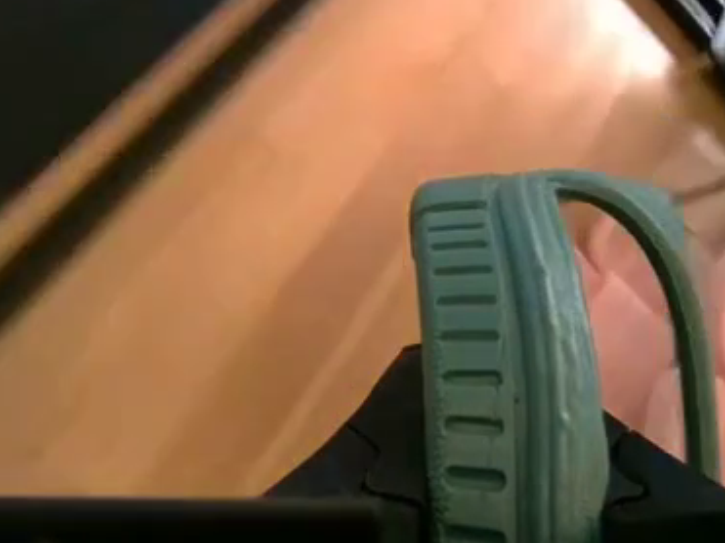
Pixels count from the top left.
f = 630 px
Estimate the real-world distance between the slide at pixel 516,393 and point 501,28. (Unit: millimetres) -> 504 millimetres
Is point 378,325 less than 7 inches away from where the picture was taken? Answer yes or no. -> no
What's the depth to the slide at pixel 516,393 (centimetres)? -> 6.7 centimetres
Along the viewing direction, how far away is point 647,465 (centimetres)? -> 6.3 centimetres
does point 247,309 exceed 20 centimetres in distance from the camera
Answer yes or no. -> yes
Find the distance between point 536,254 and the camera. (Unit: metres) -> 0.076 metres
